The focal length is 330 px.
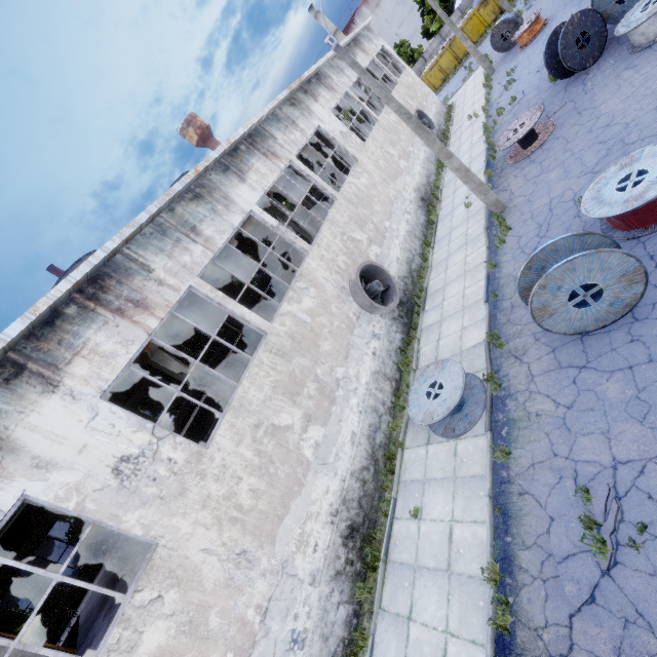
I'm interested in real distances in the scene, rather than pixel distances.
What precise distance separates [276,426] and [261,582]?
3.47m

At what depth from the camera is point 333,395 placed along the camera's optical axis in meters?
10.6

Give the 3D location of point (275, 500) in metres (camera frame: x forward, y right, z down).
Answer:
(8.34, -1.34, 4.36)

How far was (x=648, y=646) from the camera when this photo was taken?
14.4 feet

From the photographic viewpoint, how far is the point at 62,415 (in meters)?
6.74

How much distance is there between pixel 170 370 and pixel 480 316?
10451mm

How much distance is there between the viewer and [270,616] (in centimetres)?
729

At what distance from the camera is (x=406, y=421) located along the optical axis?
10.9 metres

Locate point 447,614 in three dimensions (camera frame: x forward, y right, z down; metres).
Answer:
(6.66, 2.40, 5.79)

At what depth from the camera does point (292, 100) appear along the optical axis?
16.4m

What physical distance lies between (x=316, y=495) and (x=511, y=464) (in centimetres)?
494

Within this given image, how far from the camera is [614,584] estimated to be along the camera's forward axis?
16.3 feet

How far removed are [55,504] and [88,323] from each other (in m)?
3.75

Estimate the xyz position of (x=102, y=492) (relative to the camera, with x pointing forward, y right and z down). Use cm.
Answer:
(660, -455, 329)

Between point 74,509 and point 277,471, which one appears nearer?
point 74,509

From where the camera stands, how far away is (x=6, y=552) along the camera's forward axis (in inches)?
689

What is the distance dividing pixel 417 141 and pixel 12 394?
25.4 m

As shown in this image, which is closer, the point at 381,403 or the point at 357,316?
the point at 381,403

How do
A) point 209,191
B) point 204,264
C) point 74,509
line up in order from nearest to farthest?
point 74,509
point 204,264
point 209,191

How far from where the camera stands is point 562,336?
314 inches

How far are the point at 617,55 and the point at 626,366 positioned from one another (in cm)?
1394

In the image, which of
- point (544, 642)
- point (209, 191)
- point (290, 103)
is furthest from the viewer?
point (290, 103)

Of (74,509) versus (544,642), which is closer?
(544,642)
